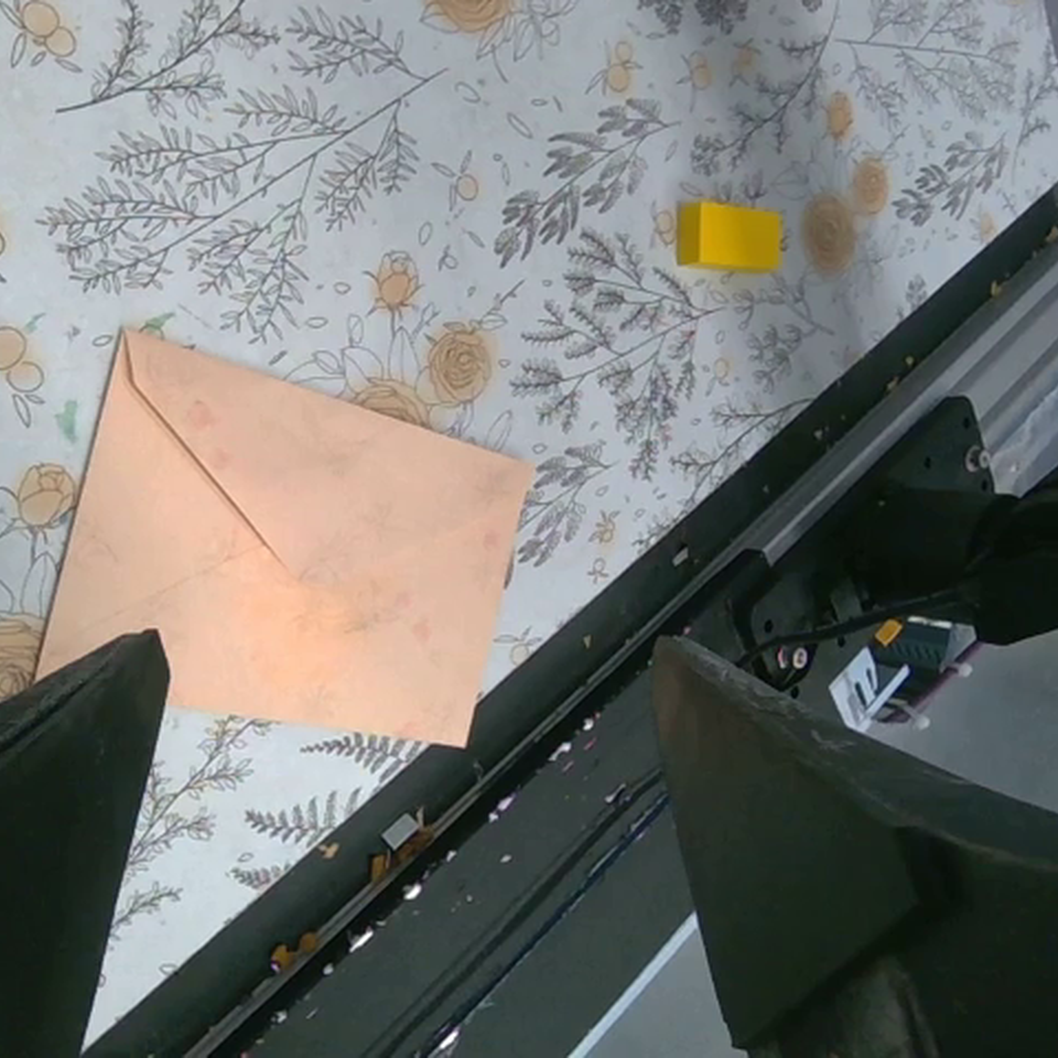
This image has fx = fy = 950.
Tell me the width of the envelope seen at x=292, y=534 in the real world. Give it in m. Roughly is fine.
0.11 metres wide.

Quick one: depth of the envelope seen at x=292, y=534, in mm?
Looks like 320 millimetres.

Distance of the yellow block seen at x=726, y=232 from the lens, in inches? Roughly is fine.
Maybe 16 inches.

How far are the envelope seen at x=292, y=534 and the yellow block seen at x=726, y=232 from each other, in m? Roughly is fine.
About 0.23 metres.

